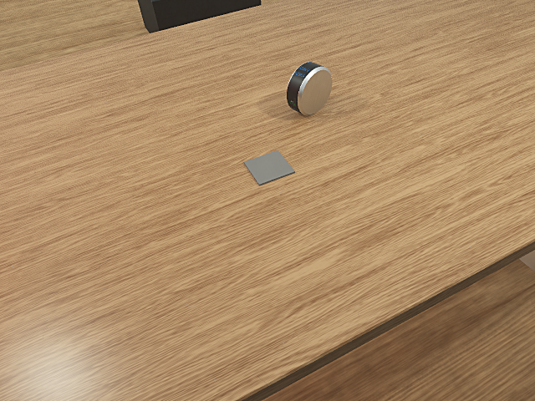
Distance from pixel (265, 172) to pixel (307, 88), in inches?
6

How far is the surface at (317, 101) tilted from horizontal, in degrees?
90

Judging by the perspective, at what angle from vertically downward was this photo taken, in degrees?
45

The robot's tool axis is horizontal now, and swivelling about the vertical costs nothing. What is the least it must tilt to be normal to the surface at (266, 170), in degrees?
90

